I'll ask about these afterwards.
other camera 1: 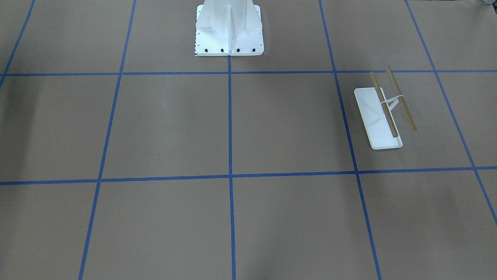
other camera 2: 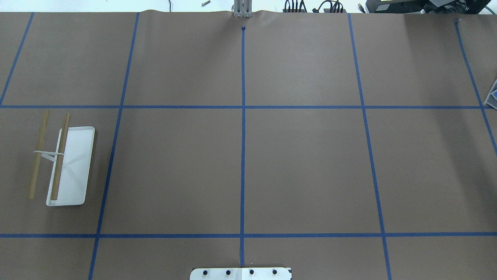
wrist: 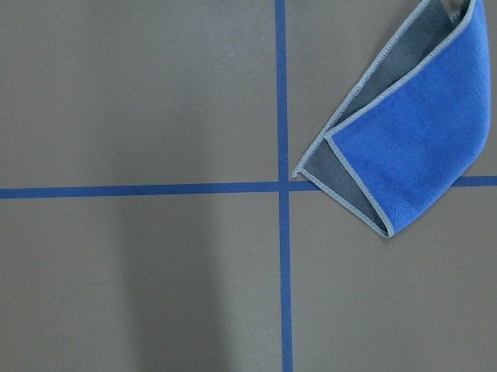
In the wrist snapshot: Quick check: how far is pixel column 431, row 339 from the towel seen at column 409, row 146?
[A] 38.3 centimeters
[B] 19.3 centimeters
[B] 19.3 centimeters
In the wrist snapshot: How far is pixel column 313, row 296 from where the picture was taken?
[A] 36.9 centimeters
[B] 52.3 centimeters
[A] 36.9 centimeters
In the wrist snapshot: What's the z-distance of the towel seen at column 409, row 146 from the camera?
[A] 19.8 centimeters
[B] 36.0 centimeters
[B] 36.0 centimeters
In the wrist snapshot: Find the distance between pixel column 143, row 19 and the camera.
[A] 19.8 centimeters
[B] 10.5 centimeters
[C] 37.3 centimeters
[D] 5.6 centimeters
[C] 37.3 centimeters
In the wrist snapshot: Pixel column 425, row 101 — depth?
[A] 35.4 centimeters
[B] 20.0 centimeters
[A] 35.4 centimeters
